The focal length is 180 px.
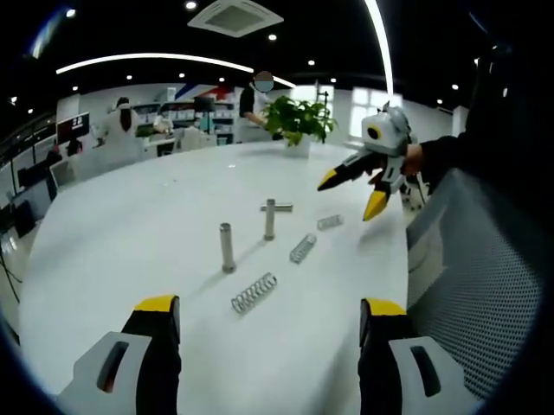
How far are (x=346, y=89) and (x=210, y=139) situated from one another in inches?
149.77

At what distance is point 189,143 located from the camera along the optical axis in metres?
2.635

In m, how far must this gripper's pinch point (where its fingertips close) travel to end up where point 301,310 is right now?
0.058

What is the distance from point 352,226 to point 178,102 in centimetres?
508.8

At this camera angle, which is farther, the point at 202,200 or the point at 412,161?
the point at 202,200

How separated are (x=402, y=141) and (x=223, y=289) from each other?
1.094ft

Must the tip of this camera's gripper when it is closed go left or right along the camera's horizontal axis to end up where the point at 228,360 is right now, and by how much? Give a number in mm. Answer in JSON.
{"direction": "left", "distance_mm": 40}

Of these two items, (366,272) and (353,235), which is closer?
(366,272)

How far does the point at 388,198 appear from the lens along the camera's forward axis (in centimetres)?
22.7

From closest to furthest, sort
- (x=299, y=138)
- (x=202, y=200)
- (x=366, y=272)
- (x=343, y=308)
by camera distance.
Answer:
(x=343, y=308)
(x=366, y=272)
(x=202, y=200)
(x=299, y=138)

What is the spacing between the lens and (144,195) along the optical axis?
0.388 m

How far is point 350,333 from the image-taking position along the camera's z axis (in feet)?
0.428

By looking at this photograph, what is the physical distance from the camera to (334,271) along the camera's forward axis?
207 mm

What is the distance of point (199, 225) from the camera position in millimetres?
283

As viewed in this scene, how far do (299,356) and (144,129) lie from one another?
4.562 metres

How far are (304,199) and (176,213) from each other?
0.893 feet

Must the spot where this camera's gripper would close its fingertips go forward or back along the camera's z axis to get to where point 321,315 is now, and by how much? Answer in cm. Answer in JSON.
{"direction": "forward", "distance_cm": 3.6}

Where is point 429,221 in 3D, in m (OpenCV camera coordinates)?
(0.271, 0.015, 0.237)

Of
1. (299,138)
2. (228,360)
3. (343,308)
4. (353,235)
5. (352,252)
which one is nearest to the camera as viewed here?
(228,360)

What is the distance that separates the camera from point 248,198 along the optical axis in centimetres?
39.4

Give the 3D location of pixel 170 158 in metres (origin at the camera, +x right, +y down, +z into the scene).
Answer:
(-0.583, -0.306, 0.870)

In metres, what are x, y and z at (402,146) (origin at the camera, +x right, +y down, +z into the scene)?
(0.214, -0.113, 0.238)

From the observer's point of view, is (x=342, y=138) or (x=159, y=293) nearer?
(x=159, y=293)

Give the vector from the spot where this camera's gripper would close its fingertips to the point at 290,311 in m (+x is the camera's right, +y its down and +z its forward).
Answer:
(0.011, 0.034, 0.040)

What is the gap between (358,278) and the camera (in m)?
0.193

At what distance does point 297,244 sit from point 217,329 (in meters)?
0.159

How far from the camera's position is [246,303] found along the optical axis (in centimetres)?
16.0
